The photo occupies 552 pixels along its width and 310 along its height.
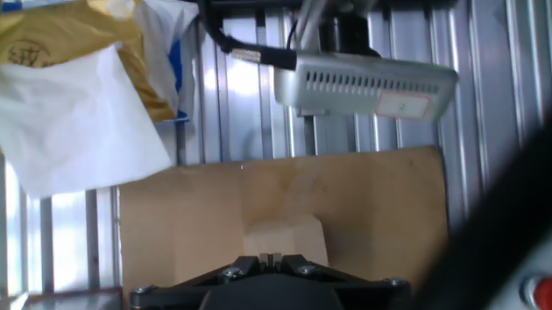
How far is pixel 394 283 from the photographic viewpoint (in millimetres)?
119

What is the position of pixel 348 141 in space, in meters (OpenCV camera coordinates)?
(0.066, -0.012, 0.363)

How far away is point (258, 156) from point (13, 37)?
201 mm

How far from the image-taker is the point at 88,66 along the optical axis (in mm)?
269

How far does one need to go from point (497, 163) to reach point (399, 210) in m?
0.104

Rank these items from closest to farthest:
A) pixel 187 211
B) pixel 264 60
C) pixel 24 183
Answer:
pixel 264 60 < pixel 24 183 < pixel 187 211

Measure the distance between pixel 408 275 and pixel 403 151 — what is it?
11.1 centimetres

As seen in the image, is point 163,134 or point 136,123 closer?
point 136,123

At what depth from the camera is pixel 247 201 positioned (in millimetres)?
350

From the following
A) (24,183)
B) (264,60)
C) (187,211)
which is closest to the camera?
(264,60)

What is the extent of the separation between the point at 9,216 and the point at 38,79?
0.149m

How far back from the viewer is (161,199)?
348 millimetres

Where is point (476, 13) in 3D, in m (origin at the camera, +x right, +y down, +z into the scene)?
(0.190, -0.134, 0.375)

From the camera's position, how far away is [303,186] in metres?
0.353

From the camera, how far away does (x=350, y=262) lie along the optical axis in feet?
1.154

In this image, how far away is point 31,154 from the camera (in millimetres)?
286

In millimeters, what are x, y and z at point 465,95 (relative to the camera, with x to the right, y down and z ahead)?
(177, -56, 370)

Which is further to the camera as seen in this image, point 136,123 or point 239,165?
point 239,165

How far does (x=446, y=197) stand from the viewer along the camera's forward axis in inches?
14.23

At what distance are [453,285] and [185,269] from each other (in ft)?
0.777

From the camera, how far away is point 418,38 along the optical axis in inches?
14.63

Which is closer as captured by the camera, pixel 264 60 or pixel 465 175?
pixel 264 60

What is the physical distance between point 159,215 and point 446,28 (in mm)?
315
